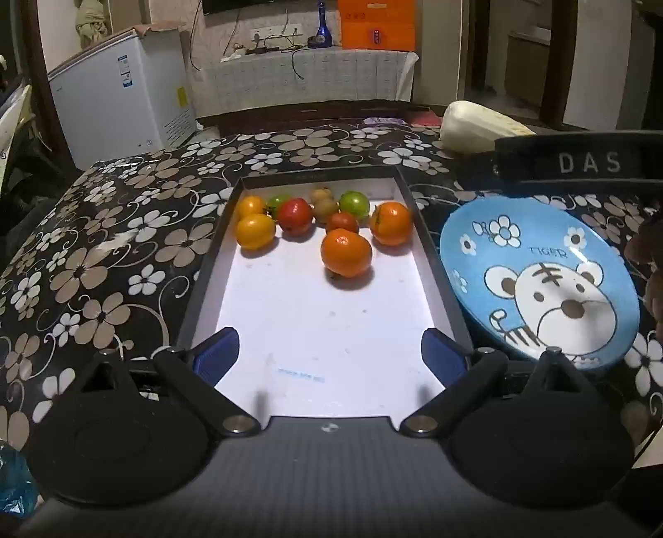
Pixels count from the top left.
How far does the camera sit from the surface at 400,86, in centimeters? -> Maybe 153.6 cm.
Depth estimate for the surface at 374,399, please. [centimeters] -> Roughly 18.1 cm from the viewpoint.
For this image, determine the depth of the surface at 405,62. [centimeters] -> Close to 143.2 cm.
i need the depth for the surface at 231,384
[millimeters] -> The depth is 193 mm.
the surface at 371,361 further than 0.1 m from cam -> yes
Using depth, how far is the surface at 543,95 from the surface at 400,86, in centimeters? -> Just about 169.5 cm.
